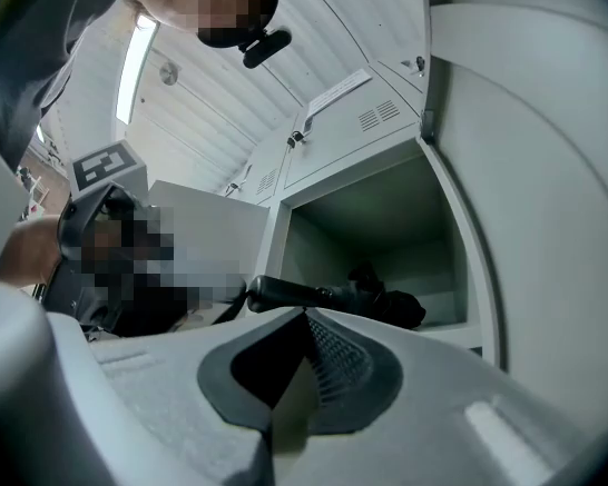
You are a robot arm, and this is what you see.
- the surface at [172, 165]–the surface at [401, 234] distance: 3000mm
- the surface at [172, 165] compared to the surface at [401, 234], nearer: The surface at [401, 234]
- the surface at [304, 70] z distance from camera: 1013mm
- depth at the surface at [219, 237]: 273mm
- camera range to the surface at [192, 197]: 279mm
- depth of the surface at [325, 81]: 1083mm
